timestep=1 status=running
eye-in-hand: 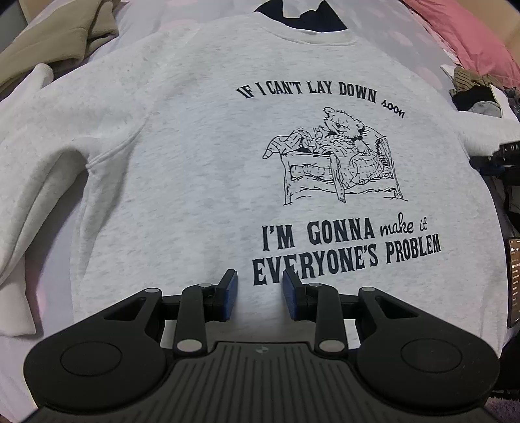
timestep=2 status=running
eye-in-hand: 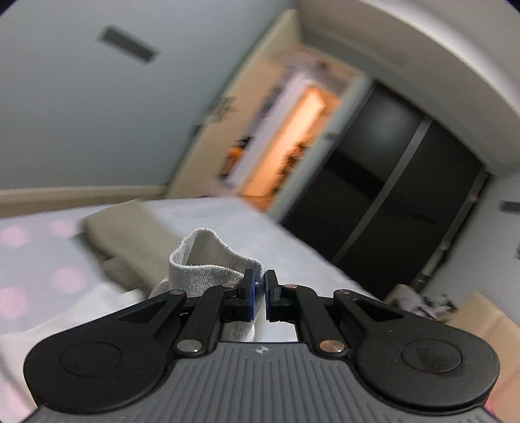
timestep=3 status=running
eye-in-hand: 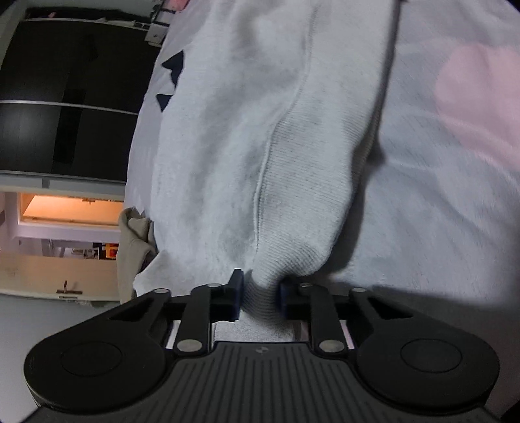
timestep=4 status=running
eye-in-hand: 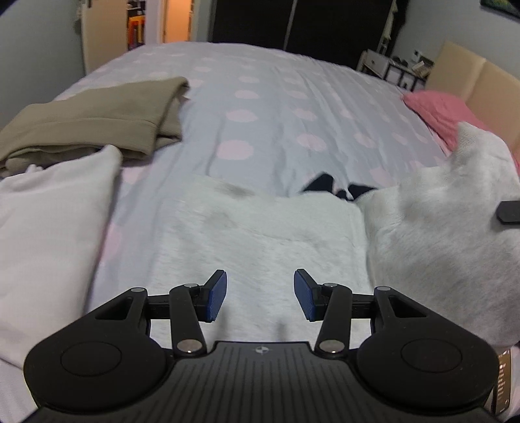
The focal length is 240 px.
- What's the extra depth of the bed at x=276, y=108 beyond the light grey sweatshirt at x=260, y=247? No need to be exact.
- Depth-wise, the bed at x=276, y=108 exceeds the light grey sweatshirt at x=260, y=247 by 30 centimeters.
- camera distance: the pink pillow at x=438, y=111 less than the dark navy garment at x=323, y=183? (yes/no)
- no
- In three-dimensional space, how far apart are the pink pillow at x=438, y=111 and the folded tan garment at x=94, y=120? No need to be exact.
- Measured in 3D, the distance from the pink pillow at x=438, y=111 to the folded tan garment at x=94, y=120 is 120 centimeters.
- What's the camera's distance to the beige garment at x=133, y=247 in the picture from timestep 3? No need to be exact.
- Along the camera's viewing axis, the beige garment at x=133, y=247 in the picture from timestep 3 is 47 centimeters out.
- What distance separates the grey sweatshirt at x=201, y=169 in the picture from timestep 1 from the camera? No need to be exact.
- Seen from the camera, the grey sweatshirt at x=201, y=169 in the picture from timestep 1 lies at a depth of 19 centimeters.
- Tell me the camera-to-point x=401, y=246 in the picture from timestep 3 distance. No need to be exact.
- The z-distance from the camera to point x=401, y=246 in the picture from timestep 3 is 10 centimeters.
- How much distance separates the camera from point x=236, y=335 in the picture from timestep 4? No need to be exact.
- The depth of point x=236, y=335 in the picture from timestep 4 is 24 centimeters.
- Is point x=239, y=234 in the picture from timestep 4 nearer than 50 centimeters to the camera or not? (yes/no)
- yes
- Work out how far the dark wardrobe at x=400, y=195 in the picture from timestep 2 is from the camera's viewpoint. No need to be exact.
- The dark wardrobe at x=400, y=195 in the picture from timestep 2 lies at roughly 218 centimeters from the camera.
